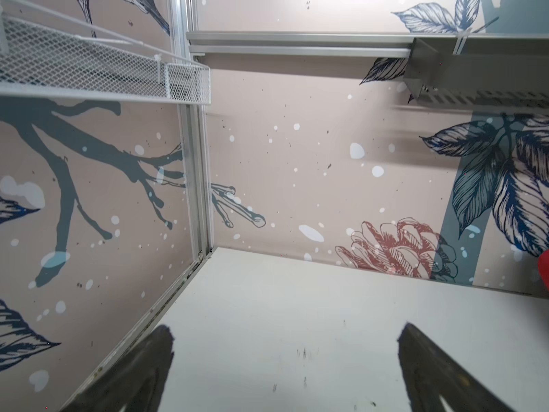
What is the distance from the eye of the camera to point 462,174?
1.475 feet

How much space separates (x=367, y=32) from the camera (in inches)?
15.78

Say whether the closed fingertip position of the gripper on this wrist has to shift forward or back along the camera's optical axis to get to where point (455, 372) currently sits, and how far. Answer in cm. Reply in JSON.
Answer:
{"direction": "back", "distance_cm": 2.9}

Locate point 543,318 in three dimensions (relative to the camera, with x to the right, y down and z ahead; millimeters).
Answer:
(484, 189, 400)

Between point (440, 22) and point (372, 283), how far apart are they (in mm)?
462

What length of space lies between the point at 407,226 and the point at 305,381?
0.367 metres

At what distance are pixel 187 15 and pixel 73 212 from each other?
1.225 ft

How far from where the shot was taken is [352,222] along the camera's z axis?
1.726 ft

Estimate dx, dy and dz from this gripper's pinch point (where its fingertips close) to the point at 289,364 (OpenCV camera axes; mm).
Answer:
(19, 155, 227)

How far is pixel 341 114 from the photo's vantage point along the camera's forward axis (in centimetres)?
46.0

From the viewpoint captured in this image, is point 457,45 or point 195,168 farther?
point 195,168

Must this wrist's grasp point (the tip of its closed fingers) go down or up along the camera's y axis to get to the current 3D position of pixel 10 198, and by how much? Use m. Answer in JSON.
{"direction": "up", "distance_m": 0.056}

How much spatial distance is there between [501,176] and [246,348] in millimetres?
555

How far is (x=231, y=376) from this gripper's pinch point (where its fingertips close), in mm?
272

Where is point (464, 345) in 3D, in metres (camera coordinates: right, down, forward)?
(0.295, 0.203, 0.351)

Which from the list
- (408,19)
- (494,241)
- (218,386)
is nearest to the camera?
(218,386)

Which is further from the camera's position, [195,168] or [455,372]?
[195,168]

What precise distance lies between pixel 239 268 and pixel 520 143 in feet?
1.942

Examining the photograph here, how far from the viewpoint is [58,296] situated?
0.987 ft

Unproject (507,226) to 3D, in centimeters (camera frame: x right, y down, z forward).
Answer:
(48.4, 4.0, 46.1)

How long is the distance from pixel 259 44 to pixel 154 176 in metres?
0.294

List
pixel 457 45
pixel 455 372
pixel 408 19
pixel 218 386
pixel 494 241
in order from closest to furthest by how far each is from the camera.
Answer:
1. pixel 455 372
2. pixel 218 386
3. pixel 457 45
4. pixel 408 19
5. pixel 494 241

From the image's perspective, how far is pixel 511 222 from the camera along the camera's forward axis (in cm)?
45.7

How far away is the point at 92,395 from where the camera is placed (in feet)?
0.209

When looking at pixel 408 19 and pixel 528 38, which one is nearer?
pixel 528 38

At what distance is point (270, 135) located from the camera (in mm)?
500

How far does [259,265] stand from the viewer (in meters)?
0.517
